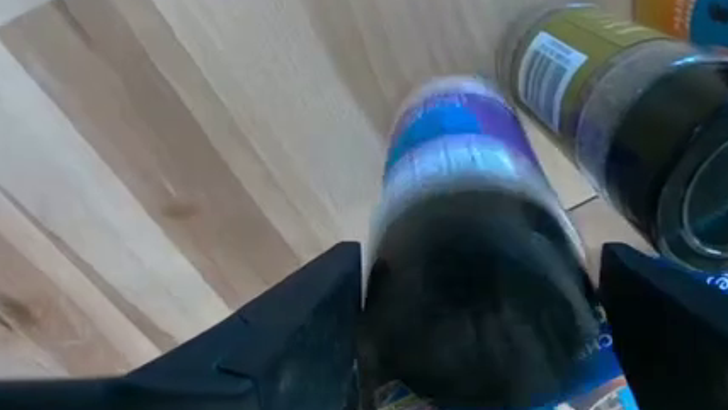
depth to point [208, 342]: 2.7 in
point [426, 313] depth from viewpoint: 3.8 in
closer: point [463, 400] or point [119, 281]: point [463, 400]
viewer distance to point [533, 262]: 3.8 in
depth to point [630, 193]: 4.5 in
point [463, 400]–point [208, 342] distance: 1.9 in
